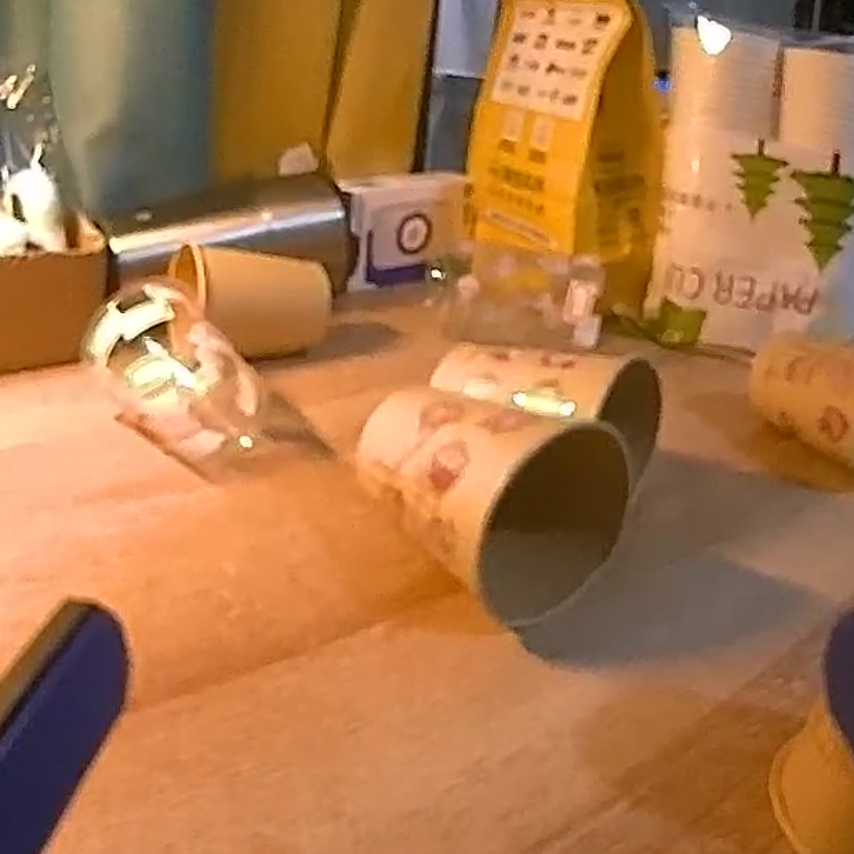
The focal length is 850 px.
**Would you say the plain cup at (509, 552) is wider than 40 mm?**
yep

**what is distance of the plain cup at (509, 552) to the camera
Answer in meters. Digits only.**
0.309

